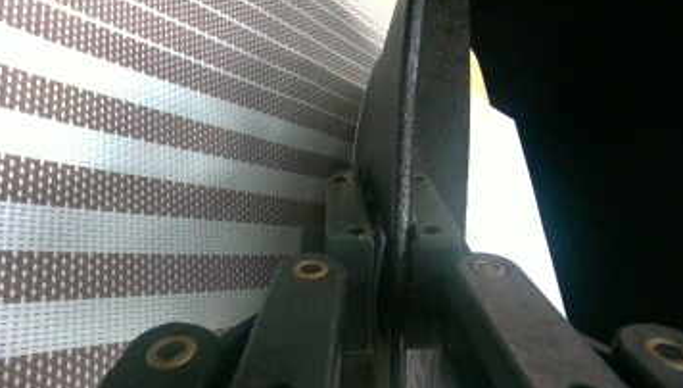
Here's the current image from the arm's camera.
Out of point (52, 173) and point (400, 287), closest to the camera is point (400, 287).
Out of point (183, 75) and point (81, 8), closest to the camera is point (81, 8).
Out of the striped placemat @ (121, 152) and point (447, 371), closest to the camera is point (447, 371).
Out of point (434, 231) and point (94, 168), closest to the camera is point (434, 231).
